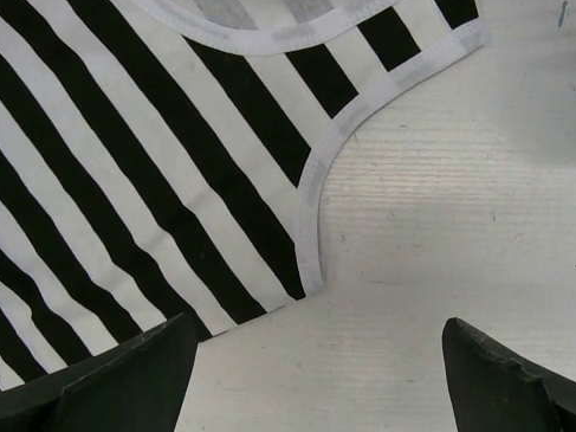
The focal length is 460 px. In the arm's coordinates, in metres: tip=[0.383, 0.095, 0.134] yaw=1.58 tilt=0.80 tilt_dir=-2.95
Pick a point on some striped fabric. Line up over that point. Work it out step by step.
Striped fabric: pixel (136, 158)
Going straight down, the gripper lands at: (363, 286)
Error right in the image: about -0.137 m
Error up in the image: about 0.074 m
Image right, in the arm's axes = (cos(yaw), sin(yaw)) = (cos(1.58), sin(1.58)) = (-0.009, 1.000)
Image up, in the arm's axes = (-sin(yaw), cos(yaw)) = (-1.000, -0.009)
Move = error right * image right + error up * image up = -0.137 * (-0.009, 1.000) + 0.074 * (-1.000, -0.009) = (-0.073, -0.138) m
Target = tip + move = (0.383, 0.095) + (-0.073, -0.138) = (0.310, -0.043) m
Length of the move = sqrt((-0.073)^2 + (-0.138)^2) = 0.156 m
Lined up before the move (within 0.02 m)? 0.156 >= 0.02, so no
